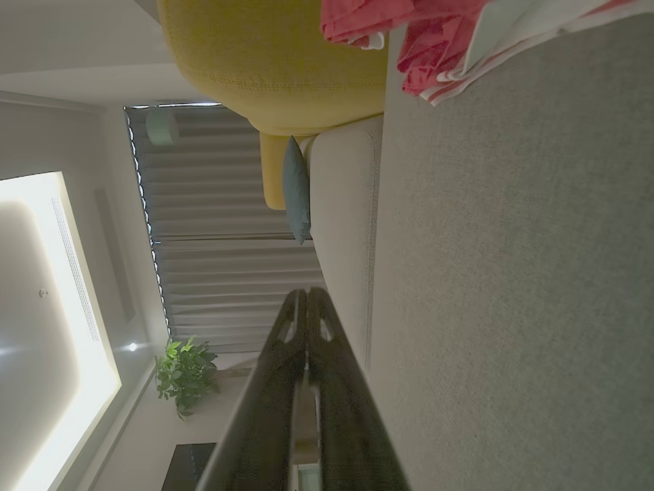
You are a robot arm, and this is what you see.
Input: Pick the farther one: pixel [293, 206] or pixel [259, 50].
Output: Pixel [293, 206].
Input: Pick the farther one: pixel [6, 166] or pixel [168, 282].
Output: Pixel [168, 282].
Input: How far off is pixel [180, 296] from whoever took this picture?
Output: 13.3ft.
Input: How far into the scene is pixel [269, 260], counting from the camera?
Output: 13.2ft.
Input: Could you estimate how far pixel [296, 251] is from the camera?
Output: 13.1ft.
Input: Straight-line distance, pixel [269, 260] to pixel [6, 166]?
Output: 8.3ft.
